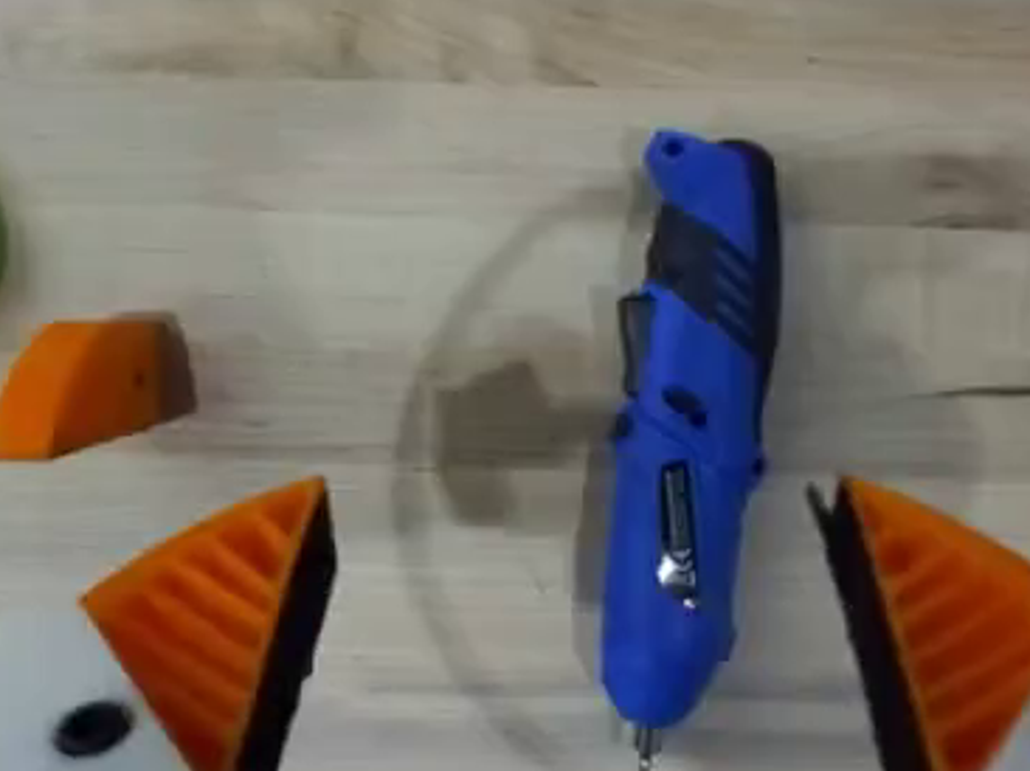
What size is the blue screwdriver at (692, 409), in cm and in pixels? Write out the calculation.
Physical span ≈ 19.7 cm
Opposite edges: (673, 723), (710, 142)
Span in the image = √((710 - 673)² + (723 - 142)²) = 582 px
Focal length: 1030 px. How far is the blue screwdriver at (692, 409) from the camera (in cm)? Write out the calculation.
Depth = focal length × physical span / span in the image = 1030 × 19.7 / 582 = 34.9 cm
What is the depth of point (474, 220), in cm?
37.2
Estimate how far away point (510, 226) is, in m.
0.37
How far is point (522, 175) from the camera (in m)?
0.37
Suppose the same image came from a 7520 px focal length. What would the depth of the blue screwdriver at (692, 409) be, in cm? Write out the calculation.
Depth = focal length × physical span / span in the image = 7520 × 19.7 / 582 = 254.5 cm
